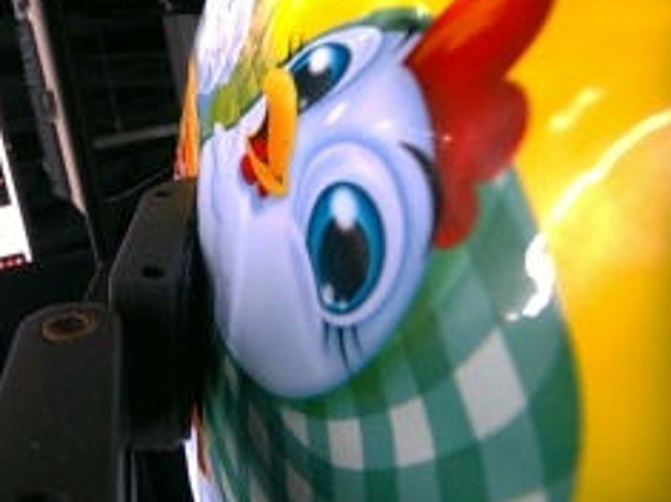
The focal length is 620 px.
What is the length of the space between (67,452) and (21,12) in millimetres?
1636

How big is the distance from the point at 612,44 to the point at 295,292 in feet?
0.139

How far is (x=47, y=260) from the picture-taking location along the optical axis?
1719mm

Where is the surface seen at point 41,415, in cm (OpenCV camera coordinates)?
(-3.3, 1.8, 6.5)

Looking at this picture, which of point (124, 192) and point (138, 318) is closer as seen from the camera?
point (138, 318)

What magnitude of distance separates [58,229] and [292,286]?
187.2cm

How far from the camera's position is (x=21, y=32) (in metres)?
1.407

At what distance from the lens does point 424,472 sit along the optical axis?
6.4 cm

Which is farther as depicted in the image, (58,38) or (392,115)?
(58,38)

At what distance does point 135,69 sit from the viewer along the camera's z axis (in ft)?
5.946

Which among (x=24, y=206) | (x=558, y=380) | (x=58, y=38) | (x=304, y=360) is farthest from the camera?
(x=24, y=206)

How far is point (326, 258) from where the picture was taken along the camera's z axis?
72mm

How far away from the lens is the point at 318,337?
7.3 centimetres

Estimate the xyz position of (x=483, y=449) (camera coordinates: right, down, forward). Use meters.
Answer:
(0.013, 0.018, 0.060)

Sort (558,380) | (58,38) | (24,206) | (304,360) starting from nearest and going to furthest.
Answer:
(558,380)
(304,360)
(58,38)
(24,206)

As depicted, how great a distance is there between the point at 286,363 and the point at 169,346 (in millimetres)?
23

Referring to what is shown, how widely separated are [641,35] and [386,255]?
2.9 centimetres

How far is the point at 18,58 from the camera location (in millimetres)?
1822

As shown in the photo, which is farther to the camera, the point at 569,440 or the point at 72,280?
the point at 72,280

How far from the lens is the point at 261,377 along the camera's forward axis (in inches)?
3.25

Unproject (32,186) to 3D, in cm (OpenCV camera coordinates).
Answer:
(-85.2, -18.0, 164.6)

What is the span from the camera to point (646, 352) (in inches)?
2.04
